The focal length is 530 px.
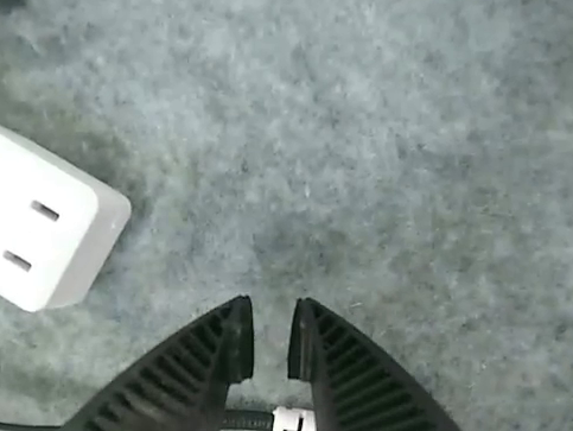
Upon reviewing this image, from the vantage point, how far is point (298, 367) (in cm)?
11.8

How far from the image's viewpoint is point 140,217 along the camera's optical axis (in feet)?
0.451

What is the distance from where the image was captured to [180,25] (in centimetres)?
13.6

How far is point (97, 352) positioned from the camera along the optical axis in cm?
13.8

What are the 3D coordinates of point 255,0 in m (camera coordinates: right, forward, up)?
(-0.008, 0.137, 0.054)

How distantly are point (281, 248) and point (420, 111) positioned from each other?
0.051m

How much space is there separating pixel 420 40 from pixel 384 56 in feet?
0.033

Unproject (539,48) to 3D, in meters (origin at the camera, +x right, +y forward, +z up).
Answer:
(0.066, 0.140, 0.043)

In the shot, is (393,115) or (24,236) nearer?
(24,236)

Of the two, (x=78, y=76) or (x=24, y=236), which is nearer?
(x=24, y=236)

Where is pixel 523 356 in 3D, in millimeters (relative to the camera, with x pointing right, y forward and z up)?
(64, 142, -38)

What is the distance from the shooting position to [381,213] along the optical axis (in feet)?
0.459

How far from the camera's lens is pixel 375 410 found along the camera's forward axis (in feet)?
0.300

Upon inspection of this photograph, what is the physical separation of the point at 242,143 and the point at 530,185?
7.6 centimetres

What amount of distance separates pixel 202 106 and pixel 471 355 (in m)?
0.097

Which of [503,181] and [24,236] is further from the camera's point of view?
[503,181]

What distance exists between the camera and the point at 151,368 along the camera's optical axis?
3.89 inches

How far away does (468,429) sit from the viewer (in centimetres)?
14.3

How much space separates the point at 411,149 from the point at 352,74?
0.96 inches

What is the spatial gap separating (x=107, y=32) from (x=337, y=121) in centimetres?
6.2

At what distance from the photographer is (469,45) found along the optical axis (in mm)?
139
